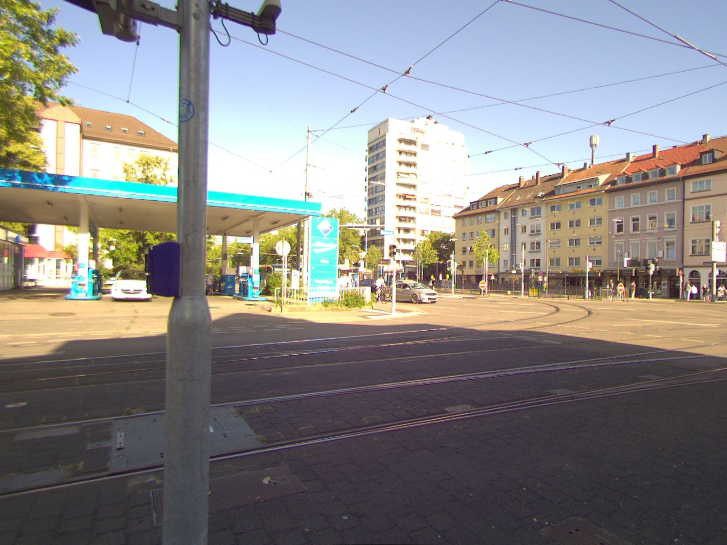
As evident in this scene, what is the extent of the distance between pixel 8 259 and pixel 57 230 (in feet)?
55.5

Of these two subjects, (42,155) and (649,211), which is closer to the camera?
(42,155)

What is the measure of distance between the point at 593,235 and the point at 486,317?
5682 cm

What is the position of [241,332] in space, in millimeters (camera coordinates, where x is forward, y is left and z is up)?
(11206, 3005, -1429)

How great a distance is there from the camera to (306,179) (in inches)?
1289

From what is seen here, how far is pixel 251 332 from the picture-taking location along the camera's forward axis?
36.1ft

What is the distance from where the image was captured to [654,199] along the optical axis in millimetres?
55857

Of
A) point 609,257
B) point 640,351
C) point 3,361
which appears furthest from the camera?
point 609,257

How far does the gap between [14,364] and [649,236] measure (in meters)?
65.4

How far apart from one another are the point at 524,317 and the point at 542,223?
61.9 metres

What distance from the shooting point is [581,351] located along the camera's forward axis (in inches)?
322

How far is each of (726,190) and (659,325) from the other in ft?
160

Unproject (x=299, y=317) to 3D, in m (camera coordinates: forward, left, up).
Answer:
(15.70, 2.21, -1.52)

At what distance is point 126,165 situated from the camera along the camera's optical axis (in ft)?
171

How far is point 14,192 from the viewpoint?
68.6 feet

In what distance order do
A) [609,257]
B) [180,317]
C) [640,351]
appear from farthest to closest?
1. [609,257]
2. [180,317]
3. [640,351]

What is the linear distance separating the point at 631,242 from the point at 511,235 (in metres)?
21.2

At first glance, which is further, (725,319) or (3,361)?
(725,319)

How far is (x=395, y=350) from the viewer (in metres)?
8.13

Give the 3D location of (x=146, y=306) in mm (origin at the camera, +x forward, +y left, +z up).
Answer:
(17861, 8412, -1282)

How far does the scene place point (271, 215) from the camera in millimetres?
26500

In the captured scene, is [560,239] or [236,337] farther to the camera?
[560,239]

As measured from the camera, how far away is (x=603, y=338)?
10.2m
